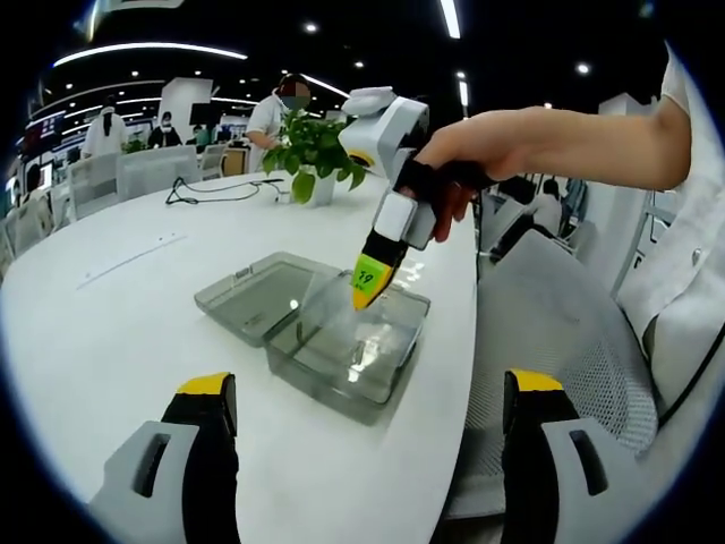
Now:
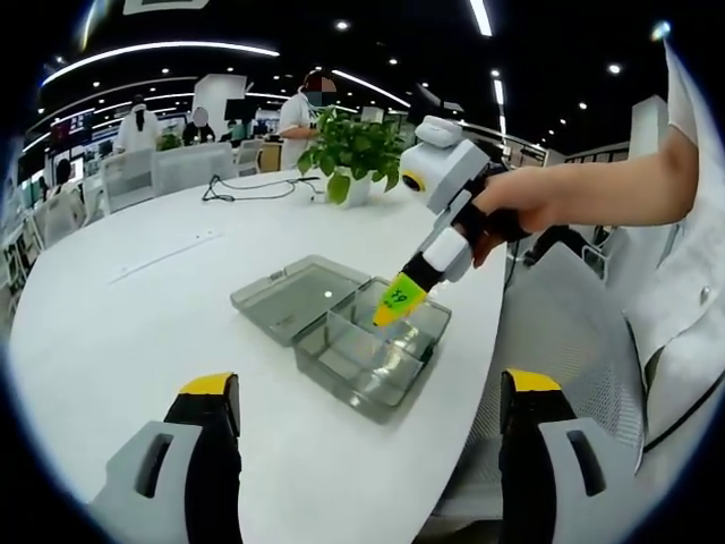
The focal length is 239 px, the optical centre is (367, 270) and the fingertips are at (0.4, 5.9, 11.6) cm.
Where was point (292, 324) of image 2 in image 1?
[262, 322]
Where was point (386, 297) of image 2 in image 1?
[355, 281]
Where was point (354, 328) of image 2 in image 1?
[327, 323]
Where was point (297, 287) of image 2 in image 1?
[264, 285]
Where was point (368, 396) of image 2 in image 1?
[351, 393]
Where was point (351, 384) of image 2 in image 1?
[331, 382]
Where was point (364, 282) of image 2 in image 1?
[334, 276]
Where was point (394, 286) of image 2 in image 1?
[359, 268]
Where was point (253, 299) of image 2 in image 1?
[219, 299]
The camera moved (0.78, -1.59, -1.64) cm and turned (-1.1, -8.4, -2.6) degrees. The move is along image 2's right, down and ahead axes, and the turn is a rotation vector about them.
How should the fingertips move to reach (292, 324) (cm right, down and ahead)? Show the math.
In image 1: (262, 322)
Lens distortion: small
With the camera's turn undone = (262, 322) rotated by (1.1, 8.4, 2.6) degrees = (300, 311)
Shift in y = 311 - 324 = -13 px
Pixels from centre = 311 - 270 = 41 px
Depth = (focal length × move down - pixels from centre × move ahead) / shift = (239 × (-1.59) - 41 × (-1.64)) / (-13) = (-380.01 - (-67.24)) / (-13) = -312.77 / (-13) = 24.1 cm
Right of the camera ≈ -8.0 cm
Down from the camera ≈ 5.7 cm
From the fingertips = (right, down, depth) - fingertips = (-8.0, 5.7, 24.1) - (0.4, 5.9, 11.6) = (-8.4, -0.2, 12.5) cm
Between the fingers? no
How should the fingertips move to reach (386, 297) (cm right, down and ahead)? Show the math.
In image 1: (355, 281)
Lens distortion: small
With the camera's turn undone = (355, 281) rotated by (1.1, 8.4, 2.6) degrees = (390, 277)
Shift in y = 277 - 297 = -20 px
Pixels from centre = 277 - 270 = 7 px
Depth = (focal length × move down - pixels from centre × move ahead) / shift = (239 × (-1.59) - 7 × (-1.64)) / (-20) = (-380.01 - (-11.48)) / (-20) = -368.53 / (-20) = 18.4 cm
Right of the camera = (x - centre x) × depth / focal length = (386 - 367) × 18.4 / 239 = 1.5 cm
Down from the camera = (y - centre y) × depth / focal length = (297 - 270) × 18.4 / 239 = 2.1 cm
From the fingertips = (right, down, depth) - fingertips = (1.5, 2.1, 18.4) - (0.4, 5.9, 11.6) = (1.1, -3.8, 6.8) cm
Between the fingers? no
